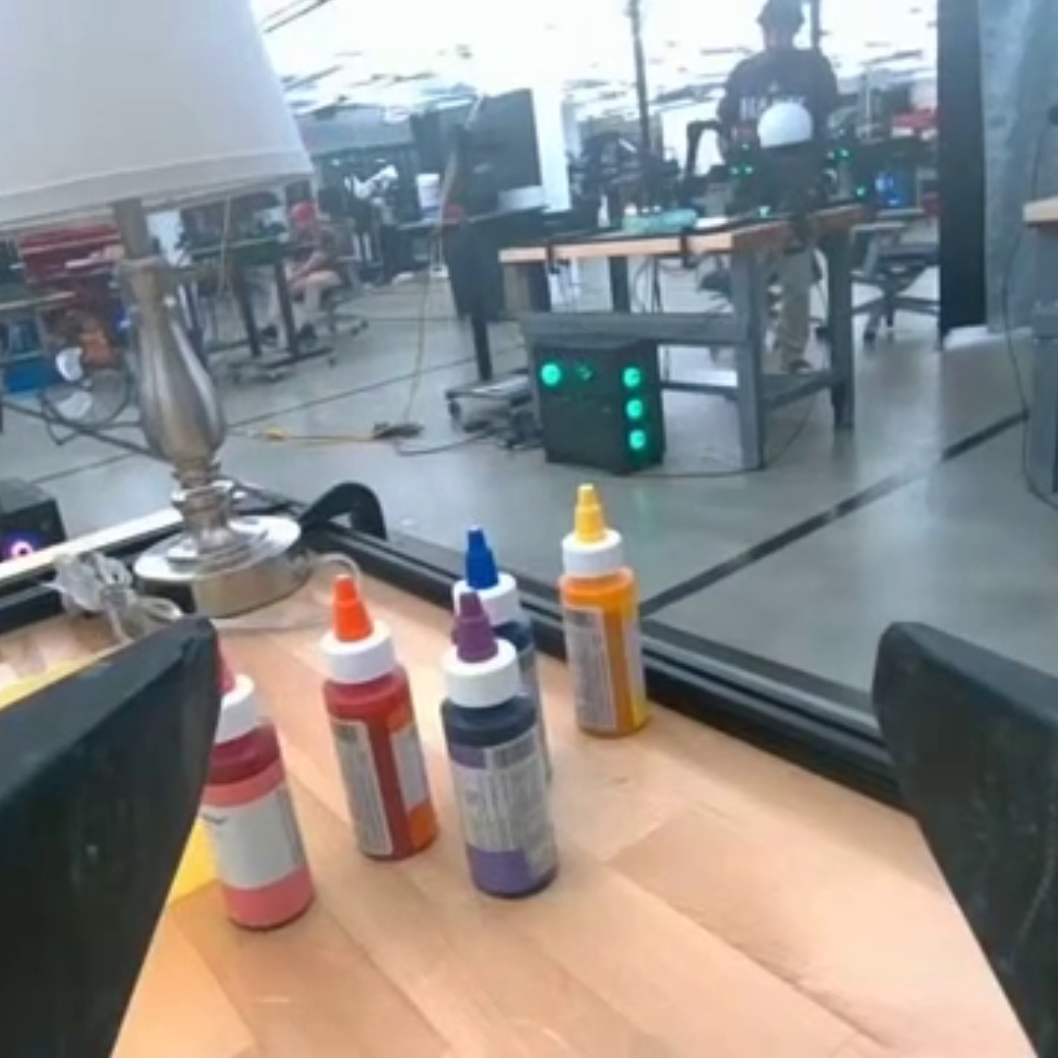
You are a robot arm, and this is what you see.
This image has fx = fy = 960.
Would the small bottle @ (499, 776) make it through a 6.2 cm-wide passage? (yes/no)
Yes.
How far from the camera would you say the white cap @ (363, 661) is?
Close to 36.9 cm.
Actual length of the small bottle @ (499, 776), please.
around 11.8 cm
